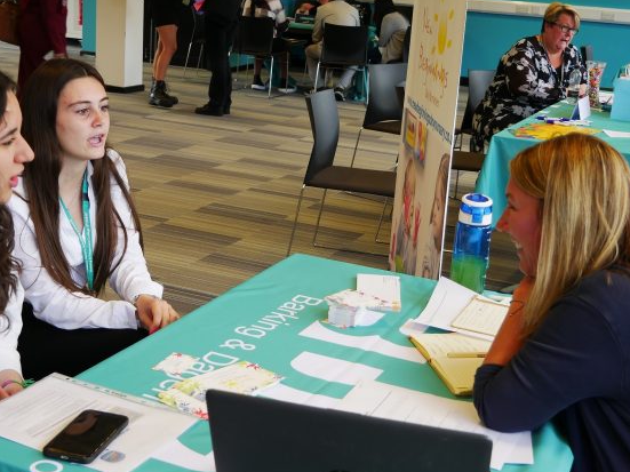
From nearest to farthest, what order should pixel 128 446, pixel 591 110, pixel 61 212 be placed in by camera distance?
pixel 128 446, pixel 61 212, pixel 591 110

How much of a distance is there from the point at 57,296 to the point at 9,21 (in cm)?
503

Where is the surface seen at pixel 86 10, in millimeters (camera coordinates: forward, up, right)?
(12110, 2916, -2958)

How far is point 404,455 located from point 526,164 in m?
0.71

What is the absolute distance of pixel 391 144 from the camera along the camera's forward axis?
26.3 ft

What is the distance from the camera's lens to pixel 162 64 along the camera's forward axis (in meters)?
8.65

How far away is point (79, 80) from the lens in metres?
2.45

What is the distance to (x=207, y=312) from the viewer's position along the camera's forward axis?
2.01 m

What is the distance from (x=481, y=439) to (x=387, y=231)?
4.28 metres

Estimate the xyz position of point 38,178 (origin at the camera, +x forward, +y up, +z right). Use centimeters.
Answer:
(236, 14, -70)

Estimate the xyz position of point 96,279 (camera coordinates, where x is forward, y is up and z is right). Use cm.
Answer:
(254, -12, -59)

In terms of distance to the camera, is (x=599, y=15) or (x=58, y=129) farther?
(x=599, y=15)

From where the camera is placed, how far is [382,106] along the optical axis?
5.86 m

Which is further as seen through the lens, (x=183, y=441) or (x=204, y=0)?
(x=204, y=0)

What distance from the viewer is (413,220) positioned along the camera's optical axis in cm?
352

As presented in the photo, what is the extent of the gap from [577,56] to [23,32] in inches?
152

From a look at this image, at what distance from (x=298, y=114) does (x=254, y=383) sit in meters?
7.51

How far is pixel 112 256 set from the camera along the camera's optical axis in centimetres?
255

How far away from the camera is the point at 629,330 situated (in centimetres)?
147

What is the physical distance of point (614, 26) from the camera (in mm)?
11057

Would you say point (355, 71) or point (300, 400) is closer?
point (300, 400)

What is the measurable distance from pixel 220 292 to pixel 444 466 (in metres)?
3.03

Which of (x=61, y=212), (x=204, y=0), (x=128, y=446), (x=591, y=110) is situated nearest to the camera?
(x=128, y=446)
